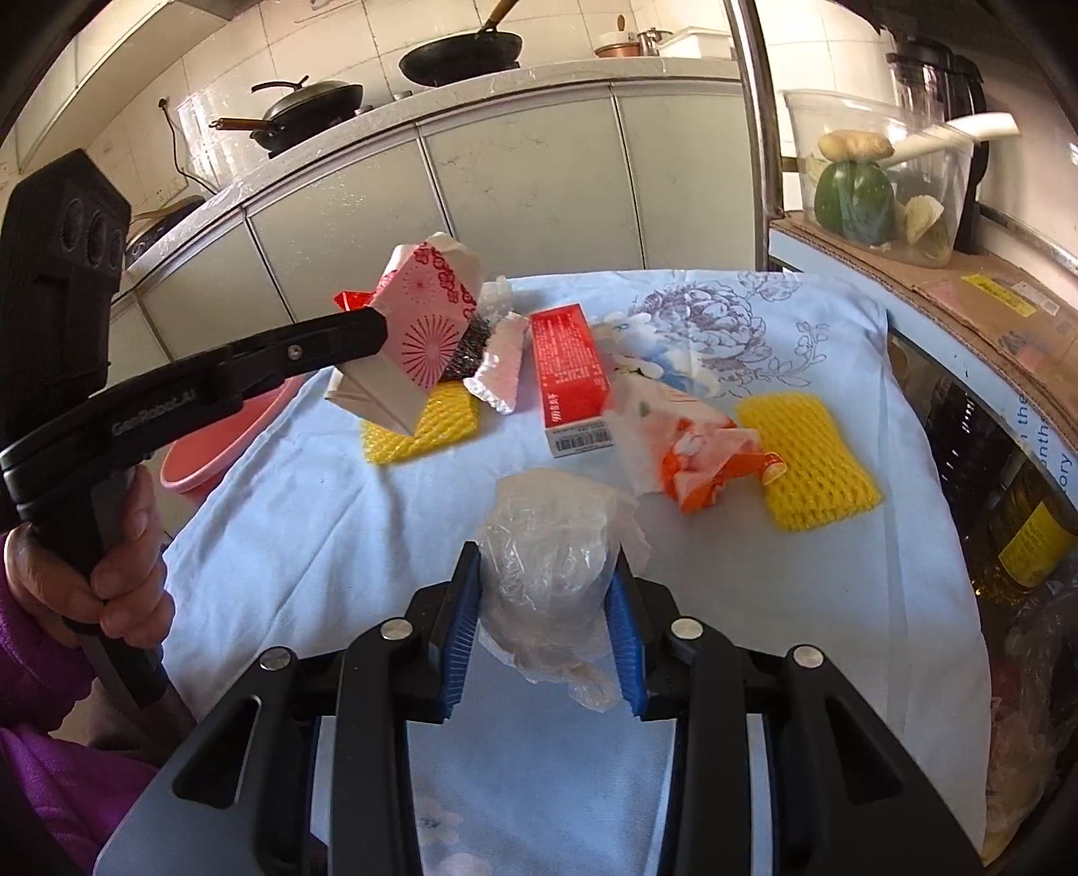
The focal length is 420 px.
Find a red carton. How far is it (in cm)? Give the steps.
Position in the image: (569, 377)
Edges: (537, 385), (606, 374)
Size in pixels = sqrt((606 - 537)^2 + (385 - 374)^2) = 70 px
True size ≈ 4.1 cm
Depth = focal length * true size / size in pixels = 420 * 4.1 / 70 = 24.6 cm
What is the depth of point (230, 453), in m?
0.302
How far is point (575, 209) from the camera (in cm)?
76.3
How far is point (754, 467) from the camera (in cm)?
17.2
